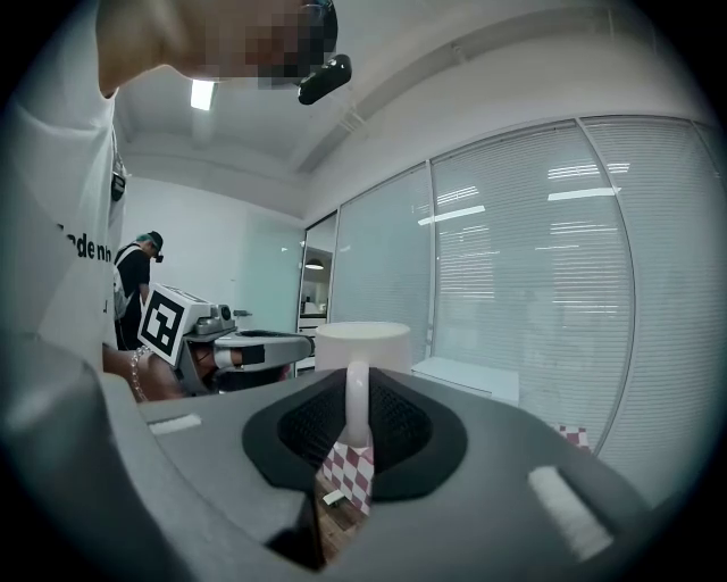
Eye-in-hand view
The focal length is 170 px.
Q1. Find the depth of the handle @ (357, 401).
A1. 94 mm.

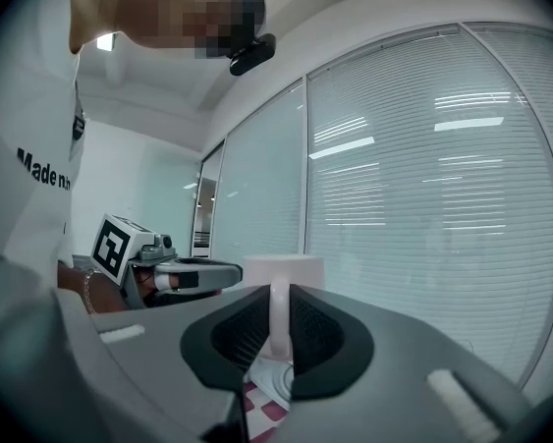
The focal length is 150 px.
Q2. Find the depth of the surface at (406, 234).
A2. 413 mm.

